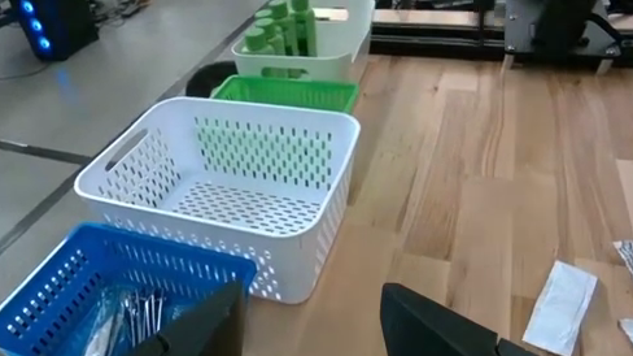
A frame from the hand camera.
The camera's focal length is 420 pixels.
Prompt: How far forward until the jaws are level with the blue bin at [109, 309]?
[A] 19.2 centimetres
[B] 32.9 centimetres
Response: [A]

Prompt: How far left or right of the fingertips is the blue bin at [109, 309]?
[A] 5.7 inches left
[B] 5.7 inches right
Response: [A]

